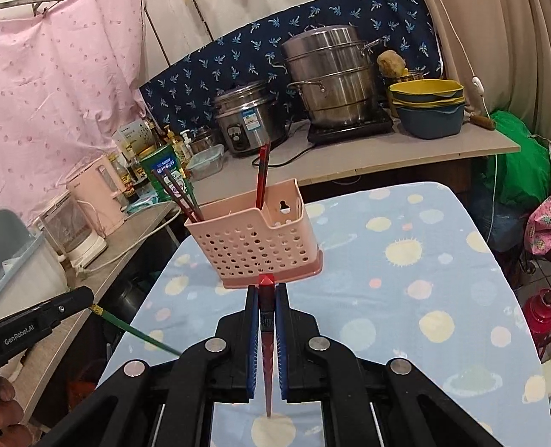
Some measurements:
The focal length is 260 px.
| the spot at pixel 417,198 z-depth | 48.5 cm |
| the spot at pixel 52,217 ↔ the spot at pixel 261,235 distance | 79.1 cm |
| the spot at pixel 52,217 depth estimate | 66.2 cm |
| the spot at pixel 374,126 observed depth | 73.6 cm |
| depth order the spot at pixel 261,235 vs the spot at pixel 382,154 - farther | the spot at pixel 382,154 |
